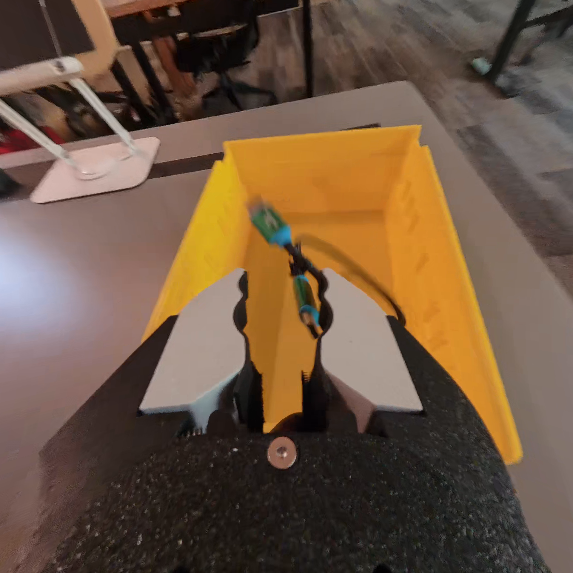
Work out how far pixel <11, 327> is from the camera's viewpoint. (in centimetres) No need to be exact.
31
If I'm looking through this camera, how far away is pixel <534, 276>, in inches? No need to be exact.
10
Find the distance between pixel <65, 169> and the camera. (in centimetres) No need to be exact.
49
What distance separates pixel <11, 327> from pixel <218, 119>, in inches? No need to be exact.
20
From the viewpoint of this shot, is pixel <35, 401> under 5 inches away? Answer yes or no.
No
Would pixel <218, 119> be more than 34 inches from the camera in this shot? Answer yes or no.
No
